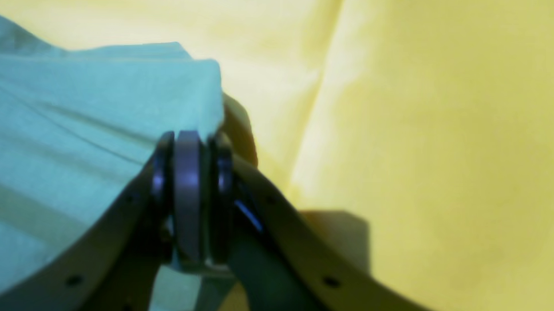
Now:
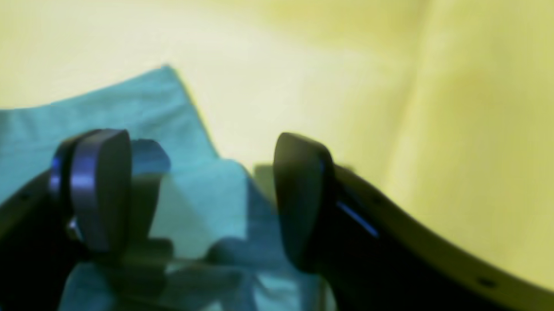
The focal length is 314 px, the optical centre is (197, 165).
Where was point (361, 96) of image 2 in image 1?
[285, 98]
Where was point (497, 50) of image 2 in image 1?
[394, 70]
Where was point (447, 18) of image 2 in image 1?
[356, 44]
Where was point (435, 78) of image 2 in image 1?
[344, 89]
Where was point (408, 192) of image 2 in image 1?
[316, 174]
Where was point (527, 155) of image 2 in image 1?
[415, 152]
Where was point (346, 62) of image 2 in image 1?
[275, 73]
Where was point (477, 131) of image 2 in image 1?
[375, 131]
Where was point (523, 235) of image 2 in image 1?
[409, 215]
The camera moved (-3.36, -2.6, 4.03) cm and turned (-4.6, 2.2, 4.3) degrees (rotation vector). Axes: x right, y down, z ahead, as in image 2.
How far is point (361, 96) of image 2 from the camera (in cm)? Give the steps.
In image 1: (285, 98)
Lens distortion: small
Corrected for the turn = (285, 98) rotated by (4.6, -2.2, -4.3) degrees = (268, 66)
Disparity in x = 268 − 361 = -93 px
Pixels from centre = 268 − 197 = 71 px
Depth = (focal length × move right − pixels from centre × move ahead) / disparity = (314 × (-3.36) − 71 × 4.03) / (-93) = (-1055.04 − 286.13) / (-93) = -1341.17 / (-93) = 14.4 cm
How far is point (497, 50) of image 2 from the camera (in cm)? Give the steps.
In image 1: (394, 70)
Lens distortion: small
Corrected for the turn = (394, 70) rotated by (4.6, -2.2, -4.3) degrees = (375, 30)
Disparity in x = 375 − 497 = -122 px
Pixels from centre = 375 − 197 = 178 px
Depth = (focal length × move right − pixels from centre × move ahead) / disparity = (314 × (-3.36) − 178 × 4.03) / (-122) = (-1055.04 − 717.34) / (-122) = -1772.38 / (-122) = 14.5 cm
